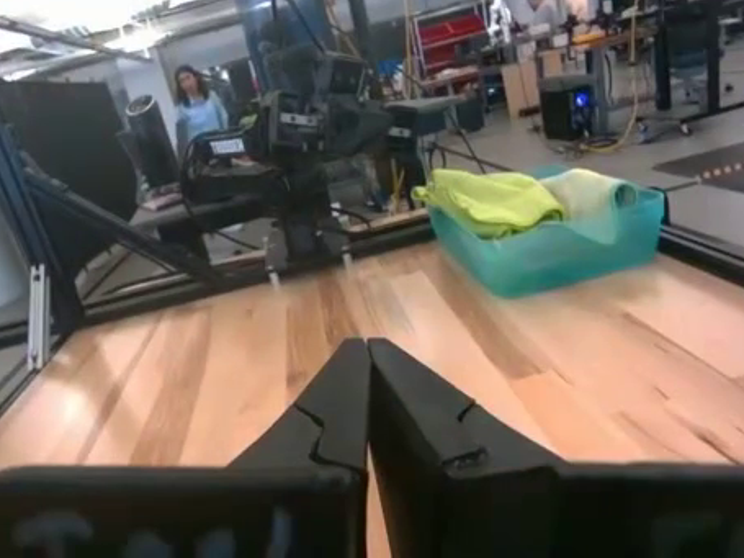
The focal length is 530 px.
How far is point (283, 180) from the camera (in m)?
0.711
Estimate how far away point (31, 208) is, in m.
0.713
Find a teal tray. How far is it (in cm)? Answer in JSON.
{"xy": [556, 256], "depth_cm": 51.9}
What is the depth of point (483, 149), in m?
4.814
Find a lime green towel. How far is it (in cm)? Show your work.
Pixel: (501, 203)
Opposite edges: (425, 201), (560, 208)
Size in the image = √((560 - 425)² + (208 - 201)²) = 135 px
Physical size ≈ 15.8 cm
Depth = focal length × physical size / size in the image = 530 × 15.8 / 135 = 62.0 cm
